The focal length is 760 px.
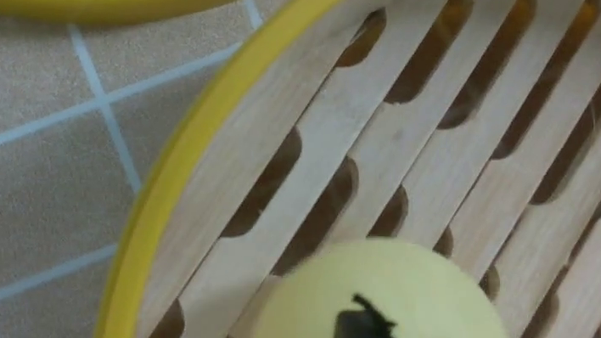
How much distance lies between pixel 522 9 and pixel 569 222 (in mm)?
53

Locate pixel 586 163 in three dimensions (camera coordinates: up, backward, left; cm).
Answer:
(0.1, -19.6, -6.9)

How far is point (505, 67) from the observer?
0.644ft

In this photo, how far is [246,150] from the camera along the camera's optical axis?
0.577ft

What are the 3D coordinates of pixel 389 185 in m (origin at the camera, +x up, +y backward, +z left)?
(-0.004, -0.186, -0.021)

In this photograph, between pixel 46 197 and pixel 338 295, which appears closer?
pixel 338 295

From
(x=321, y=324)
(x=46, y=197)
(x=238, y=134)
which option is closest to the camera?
(x=321, y=324)

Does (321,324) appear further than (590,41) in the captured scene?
No

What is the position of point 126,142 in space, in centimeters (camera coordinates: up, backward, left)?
(0.7, -20.3, 4.7)

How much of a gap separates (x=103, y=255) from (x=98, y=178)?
0.020m

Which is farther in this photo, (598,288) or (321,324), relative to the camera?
(598,288)

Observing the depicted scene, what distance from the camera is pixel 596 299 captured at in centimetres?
18.9

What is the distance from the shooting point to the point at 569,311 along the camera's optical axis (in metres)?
0.187

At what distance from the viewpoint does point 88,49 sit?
20.6cm

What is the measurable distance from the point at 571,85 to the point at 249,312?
98mm

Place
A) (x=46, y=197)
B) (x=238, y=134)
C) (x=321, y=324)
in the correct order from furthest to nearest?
1. (x=46, y=197)
2. (x=238, y=134)
3. (x=321, y=324)

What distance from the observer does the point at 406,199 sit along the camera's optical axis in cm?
18.7

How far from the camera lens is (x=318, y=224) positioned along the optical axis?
181 mm

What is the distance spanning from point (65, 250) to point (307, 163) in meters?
0.068

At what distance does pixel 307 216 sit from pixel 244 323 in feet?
0.094

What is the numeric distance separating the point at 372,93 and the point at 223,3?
0.053m

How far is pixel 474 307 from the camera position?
14.9cm

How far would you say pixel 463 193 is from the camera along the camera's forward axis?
0.189 metres
